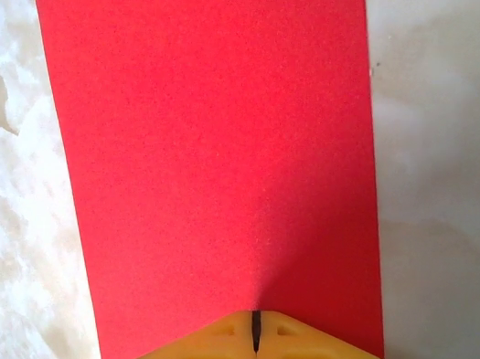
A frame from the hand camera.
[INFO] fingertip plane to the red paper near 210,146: 19 mm.
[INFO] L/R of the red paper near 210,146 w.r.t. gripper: Left.
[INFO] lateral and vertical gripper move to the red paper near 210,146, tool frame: 12 mm to the left / 44 mm up.
